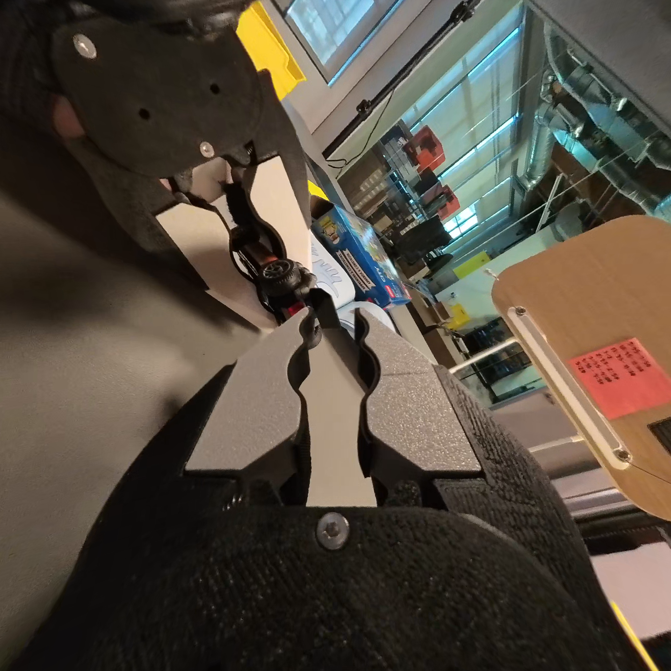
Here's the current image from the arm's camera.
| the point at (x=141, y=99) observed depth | 10.6 cm. |
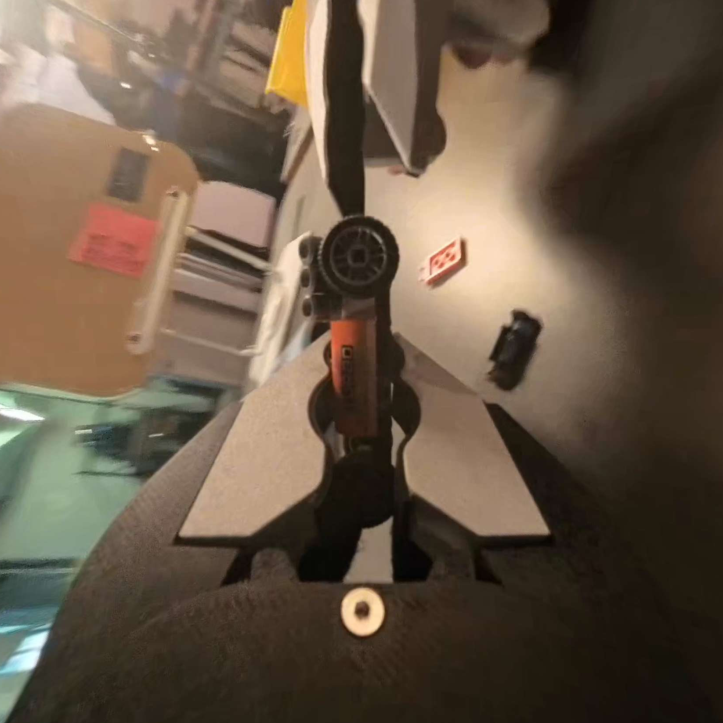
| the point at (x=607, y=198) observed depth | 12.5 cm. |
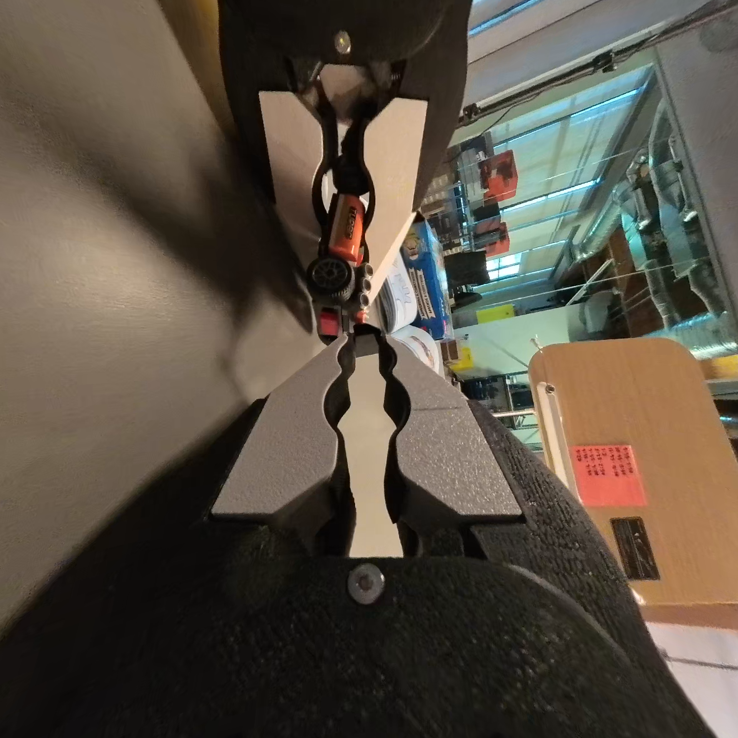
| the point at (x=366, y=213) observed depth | 15.7 cm. |
